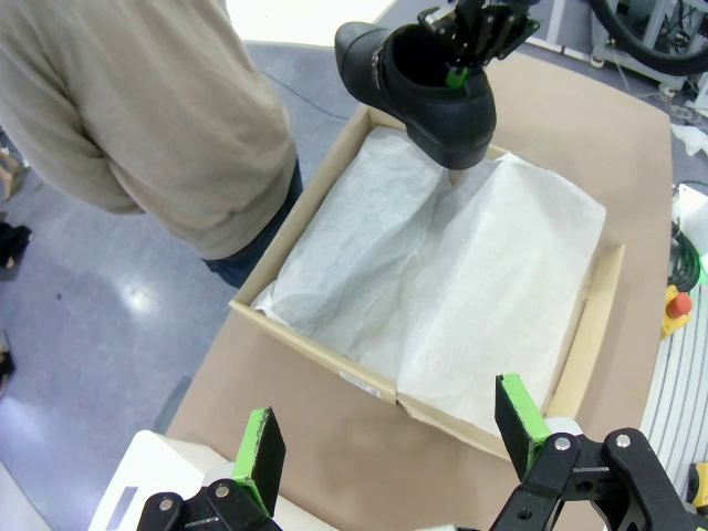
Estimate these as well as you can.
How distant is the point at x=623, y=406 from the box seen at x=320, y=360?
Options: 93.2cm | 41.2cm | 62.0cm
41.2cm
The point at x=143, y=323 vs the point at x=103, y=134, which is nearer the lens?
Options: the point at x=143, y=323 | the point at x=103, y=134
the point at x=103, y=134
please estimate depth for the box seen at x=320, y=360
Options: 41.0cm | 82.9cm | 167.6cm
41.0cm
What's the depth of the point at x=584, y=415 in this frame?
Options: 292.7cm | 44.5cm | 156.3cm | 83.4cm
44.5cm
